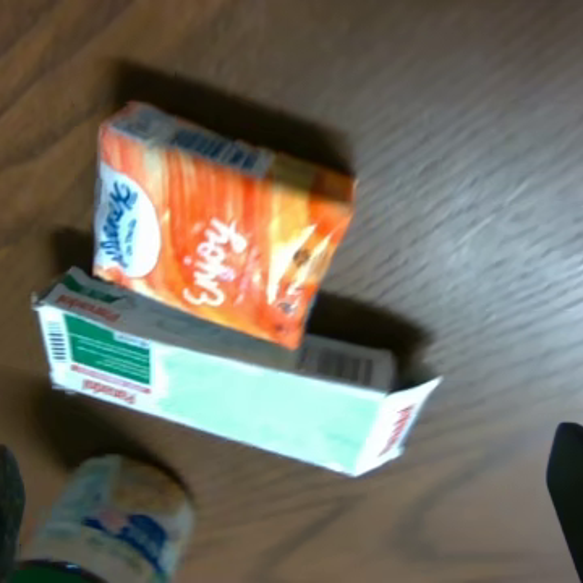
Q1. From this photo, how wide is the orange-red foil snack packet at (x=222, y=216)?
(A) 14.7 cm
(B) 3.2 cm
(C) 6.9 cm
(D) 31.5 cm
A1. C

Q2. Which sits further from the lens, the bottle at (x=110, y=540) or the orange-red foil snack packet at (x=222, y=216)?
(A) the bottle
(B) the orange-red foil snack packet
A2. A

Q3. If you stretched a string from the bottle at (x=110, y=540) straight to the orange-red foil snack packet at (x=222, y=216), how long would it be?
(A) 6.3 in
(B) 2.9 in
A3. A

